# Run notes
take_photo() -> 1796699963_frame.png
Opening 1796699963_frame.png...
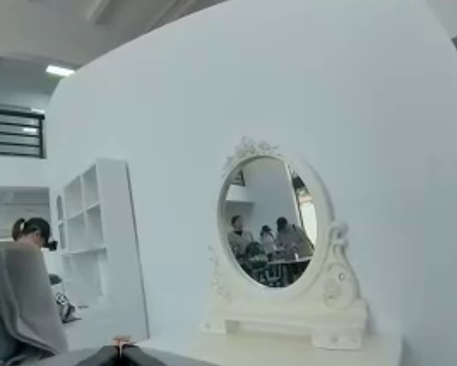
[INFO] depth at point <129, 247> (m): 1.63
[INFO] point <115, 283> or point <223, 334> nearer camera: point <223, 334>
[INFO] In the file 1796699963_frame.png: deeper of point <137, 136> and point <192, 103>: point <137, 136>
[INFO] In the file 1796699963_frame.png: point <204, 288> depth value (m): 1.32
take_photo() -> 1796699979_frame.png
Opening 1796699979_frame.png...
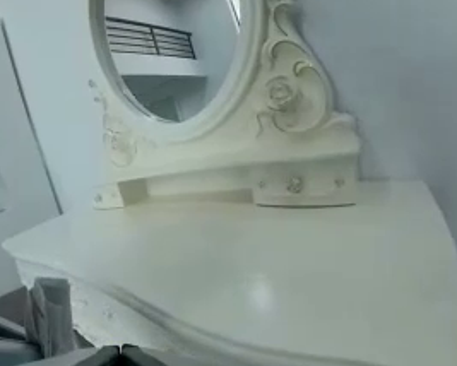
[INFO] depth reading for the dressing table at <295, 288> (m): 0.25
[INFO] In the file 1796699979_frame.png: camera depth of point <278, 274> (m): 0.27
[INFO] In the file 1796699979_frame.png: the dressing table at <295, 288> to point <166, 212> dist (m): 0.37
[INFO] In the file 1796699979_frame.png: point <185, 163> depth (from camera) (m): 0.58
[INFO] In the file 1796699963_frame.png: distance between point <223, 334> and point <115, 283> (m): 0.83
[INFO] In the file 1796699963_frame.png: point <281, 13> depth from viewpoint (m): 1.17
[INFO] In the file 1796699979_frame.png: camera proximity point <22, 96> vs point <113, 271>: point <113, 271>
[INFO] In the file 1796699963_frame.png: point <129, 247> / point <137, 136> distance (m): 0.79
